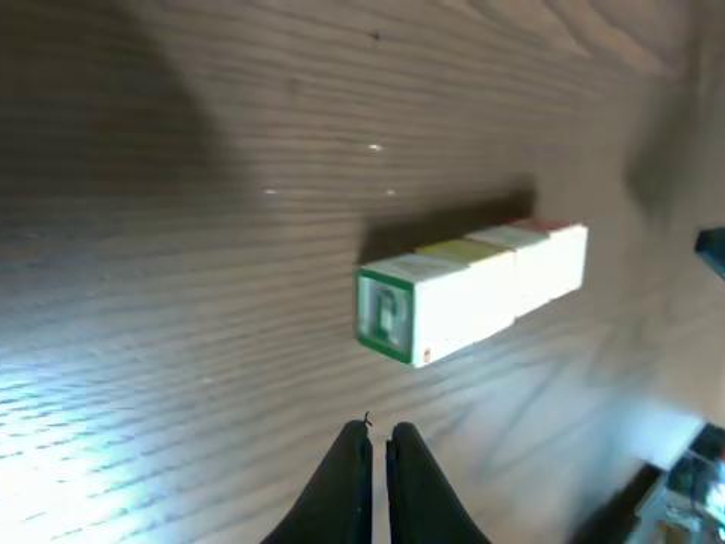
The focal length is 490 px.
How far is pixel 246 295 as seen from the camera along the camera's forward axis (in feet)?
0.492

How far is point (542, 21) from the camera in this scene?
0.751 ft

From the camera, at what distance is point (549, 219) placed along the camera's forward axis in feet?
0.812

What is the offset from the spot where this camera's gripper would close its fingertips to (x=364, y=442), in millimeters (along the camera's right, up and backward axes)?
(-2, 5, 11)

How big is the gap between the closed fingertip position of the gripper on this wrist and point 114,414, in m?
0.076

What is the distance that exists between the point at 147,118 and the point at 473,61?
135 mm

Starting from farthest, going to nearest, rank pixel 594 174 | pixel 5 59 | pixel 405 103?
pixel 594 174 > pixel 405 103 > pixel 5 59

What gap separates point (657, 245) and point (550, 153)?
0.230 m

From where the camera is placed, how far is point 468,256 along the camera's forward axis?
18.6cm

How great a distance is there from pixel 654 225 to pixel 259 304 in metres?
0.377

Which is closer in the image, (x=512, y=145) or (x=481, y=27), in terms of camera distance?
(x=481, y=27)

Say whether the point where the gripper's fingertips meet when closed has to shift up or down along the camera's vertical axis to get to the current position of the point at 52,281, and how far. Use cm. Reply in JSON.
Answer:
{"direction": "up", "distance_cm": 3.2}

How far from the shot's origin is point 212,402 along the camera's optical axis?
0.490 feet

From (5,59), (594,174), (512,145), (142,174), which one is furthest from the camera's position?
(594,174)

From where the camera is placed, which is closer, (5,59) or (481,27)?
(5,59)

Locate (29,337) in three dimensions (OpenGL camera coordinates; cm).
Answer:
(-7.6, -1.5, -11.4)

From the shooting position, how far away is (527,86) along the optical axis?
0.758 ft

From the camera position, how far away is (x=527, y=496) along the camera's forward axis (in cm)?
33.1

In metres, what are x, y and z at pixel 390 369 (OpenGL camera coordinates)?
(0.012, -0.040, -0.203)

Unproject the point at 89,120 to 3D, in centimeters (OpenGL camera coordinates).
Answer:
(-6.2, 3.5, -11.3)

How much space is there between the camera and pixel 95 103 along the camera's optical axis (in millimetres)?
113

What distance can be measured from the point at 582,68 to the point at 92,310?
0.263 m

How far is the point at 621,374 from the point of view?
42.1 cm

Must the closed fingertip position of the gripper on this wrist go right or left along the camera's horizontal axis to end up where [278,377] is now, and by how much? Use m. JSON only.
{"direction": "left", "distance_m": 0.030}

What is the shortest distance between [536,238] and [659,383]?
421mm

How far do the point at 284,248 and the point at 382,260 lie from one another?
4.5 cm

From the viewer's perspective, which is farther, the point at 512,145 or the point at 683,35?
the point at 683,35
